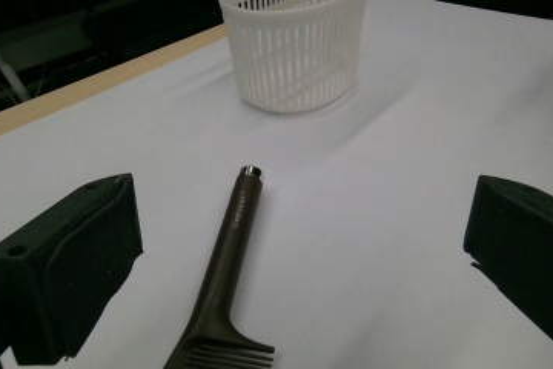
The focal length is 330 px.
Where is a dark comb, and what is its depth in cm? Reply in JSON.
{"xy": [212, 348], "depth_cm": 15.8}
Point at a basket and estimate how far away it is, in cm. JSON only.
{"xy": [294, 37], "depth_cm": 24.9}
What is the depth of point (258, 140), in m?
0.286
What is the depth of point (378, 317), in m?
0.174
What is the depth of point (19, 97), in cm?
134.9
